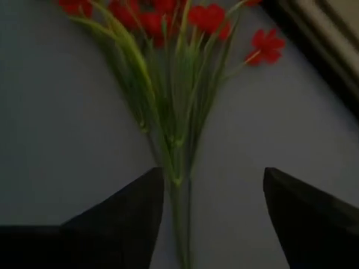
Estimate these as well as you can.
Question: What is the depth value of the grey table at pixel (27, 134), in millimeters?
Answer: 200 mm

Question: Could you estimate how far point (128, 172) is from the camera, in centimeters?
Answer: 20.0 cm

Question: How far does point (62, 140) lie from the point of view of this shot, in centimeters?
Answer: 20.1 cm

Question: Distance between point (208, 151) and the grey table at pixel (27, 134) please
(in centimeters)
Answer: 14.8 cm

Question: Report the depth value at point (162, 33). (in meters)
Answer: 0.205 m

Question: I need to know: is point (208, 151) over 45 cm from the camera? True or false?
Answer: false

